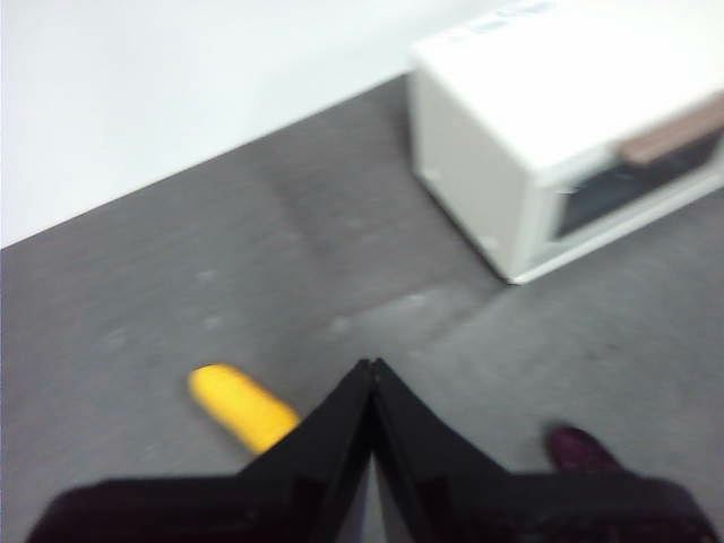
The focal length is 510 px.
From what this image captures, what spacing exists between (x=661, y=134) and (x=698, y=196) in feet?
0.77

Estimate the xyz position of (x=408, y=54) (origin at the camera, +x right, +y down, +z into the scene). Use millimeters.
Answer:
(61, -343, 812)

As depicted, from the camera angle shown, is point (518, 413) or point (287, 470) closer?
point (287, 470)

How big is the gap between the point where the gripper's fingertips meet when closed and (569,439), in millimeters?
390

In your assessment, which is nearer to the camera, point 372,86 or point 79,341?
point 79,341

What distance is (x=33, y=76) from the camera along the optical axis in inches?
22.20

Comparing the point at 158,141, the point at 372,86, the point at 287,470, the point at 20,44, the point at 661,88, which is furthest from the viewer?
the point at 372,86

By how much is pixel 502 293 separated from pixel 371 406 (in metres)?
0.49

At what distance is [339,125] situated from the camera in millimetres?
769

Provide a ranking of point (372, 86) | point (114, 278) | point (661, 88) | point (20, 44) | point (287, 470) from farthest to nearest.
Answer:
point (372, 86)
point (114, 278)
point (20, 44)
point (661, 88)
point (287, 470)

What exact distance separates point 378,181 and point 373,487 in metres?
0.39

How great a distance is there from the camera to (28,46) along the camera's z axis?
541mm

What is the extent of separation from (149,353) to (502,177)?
0.43 m

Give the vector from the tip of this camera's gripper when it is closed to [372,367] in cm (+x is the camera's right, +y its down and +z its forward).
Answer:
(0.0, -0.7, 0.1)

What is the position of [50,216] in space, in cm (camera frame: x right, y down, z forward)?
(-43.2, -7.5, 69.8)

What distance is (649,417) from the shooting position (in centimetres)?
48.5

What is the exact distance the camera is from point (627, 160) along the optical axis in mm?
431

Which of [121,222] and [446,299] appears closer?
[446,299]

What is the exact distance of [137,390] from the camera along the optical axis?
0.56 meters

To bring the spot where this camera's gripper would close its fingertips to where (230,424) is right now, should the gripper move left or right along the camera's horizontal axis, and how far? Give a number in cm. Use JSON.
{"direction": "left", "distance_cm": 13.9}

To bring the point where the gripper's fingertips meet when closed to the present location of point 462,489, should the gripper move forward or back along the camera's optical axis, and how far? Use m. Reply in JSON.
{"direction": "back", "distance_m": 0.068}

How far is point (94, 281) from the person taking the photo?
0.65 metres

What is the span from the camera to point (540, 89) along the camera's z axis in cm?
45.7

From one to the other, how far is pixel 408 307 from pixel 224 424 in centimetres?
23.2

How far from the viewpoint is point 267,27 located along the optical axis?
0.66m

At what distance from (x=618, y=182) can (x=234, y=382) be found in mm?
424

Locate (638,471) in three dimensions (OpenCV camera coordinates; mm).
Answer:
(239, 178, 461)
